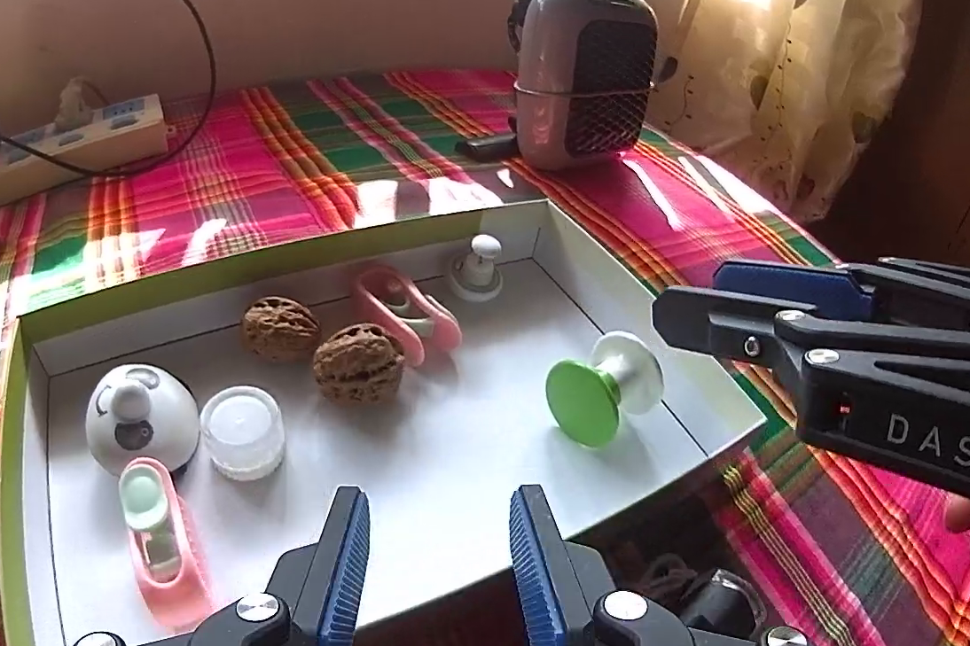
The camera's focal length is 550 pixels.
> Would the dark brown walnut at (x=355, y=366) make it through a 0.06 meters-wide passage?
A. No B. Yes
B
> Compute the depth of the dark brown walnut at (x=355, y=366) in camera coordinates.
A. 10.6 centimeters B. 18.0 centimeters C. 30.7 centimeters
B
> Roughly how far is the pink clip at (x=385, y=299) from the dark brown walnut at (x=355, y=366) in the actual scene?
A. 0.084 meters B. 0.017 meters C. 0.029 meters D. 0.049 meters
D
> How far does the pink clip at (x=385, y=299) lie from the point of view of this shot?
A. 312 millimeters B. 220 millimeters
B
